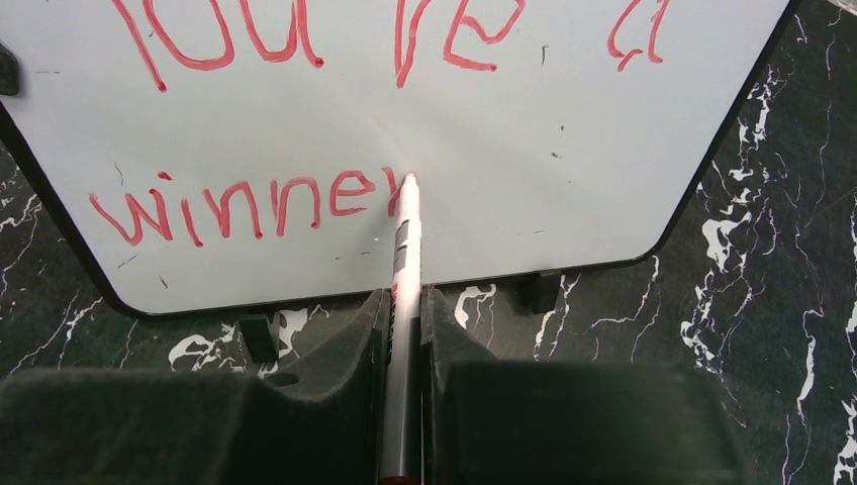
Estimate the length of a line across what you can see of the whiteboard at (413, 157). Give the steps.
Real span ~ 27.8 cm
Edges: (16, 157), (704, 157)
Span in the image = 704 - 16 = 688 px
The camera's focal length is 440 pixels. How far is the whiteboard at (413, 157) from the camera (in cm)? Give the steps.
Distance from the camera = focal length * real span / span in the image = 440 * 27.8 / 688 = 17.8 cm
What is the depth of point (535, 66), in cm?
16.2
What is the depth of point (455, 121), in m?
0.17
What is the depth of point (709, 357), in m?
0.29
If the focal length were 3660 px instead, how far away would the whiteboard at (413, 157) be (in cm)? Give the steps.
Distance from the camera = focal length * real span / span in the image = 3660 * 27.8 / 688 = 147.9 cm
